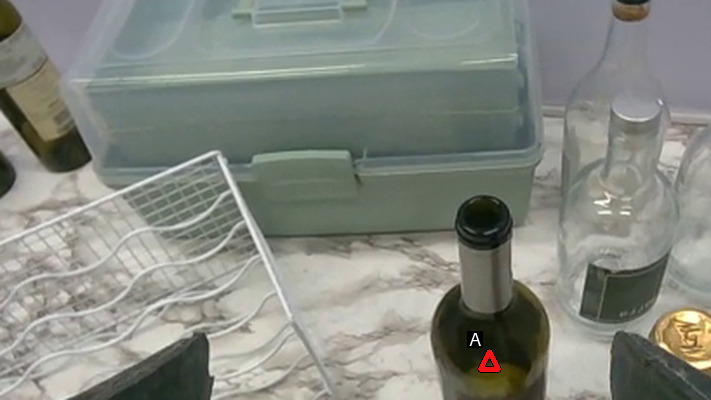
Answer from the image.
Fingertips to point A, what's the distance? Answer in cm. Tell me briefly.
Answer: Point A is 26.0 cm away.
